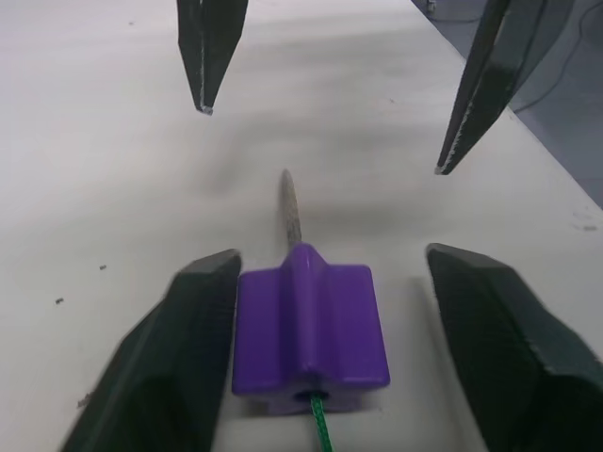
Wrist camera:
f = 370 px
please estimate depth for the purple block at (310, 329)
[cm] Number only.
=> 7
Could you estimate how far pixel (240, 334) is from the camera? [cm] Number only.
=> 8
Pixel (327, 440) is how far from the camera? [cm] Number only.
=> 8
